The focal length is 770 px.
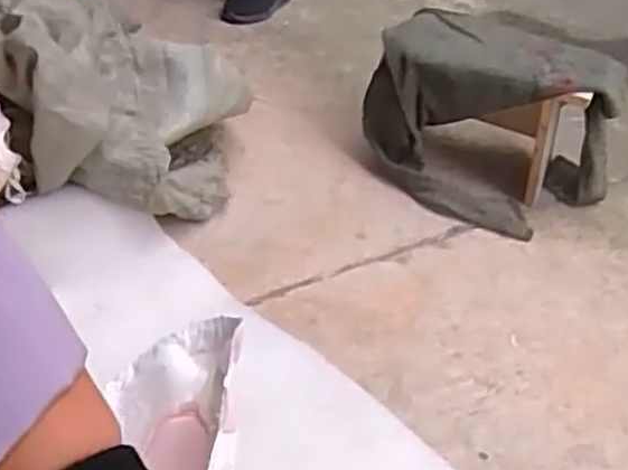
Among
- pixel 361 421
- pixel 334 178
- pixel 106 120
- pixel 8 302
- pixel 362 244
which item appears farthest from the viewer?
pixel 334 178

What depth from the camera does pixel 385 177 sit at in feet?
4.575

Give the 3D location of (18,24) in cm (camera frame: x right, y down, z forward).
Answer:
(-42.0, -30.0, 107.4)

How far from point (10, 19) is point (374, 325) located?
68.3cm

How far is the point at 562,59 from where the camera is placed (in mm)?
1331

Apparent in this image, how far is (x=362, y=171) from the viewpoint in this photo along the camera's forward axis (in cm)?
141.5

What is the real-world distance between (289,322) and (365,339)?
11.2 centimetres

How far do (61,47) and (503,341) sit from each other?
752 millimetres

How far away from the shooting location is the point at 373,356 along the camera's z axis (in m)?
1.060

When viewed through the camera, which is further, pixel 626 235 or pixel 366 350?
pixel 626 235

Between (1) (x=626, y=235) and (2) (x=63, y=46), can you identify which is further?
(1) (x=626, y=235)

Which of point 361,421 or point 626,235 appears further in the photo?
point 626,235

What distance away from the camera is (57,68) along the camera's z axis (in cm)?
101.6

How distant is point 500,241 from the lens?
130.2 centimetres

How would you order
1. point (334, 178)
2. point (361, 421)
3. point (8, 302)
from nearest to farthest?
point (8, 302), point (361, 421), point (334, 178)

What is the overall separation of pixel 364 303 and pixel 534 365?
9.91 inches

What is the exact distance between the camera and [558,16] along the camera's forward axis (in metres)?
2.143

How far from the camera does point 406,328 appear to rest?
3.634 feet

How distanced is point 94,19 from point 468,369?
0.797m

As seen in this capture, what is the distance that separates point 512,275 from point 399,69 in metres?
0.408

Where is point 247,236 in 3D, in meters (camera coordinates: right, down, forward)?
(-0.107, 0.003, 1.235)

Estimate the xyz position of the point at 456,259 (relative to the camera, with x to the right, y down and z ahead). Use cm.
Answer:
(22.8, 3.9, 125.0)

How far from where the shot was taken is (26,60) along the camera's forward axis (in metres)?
1.019
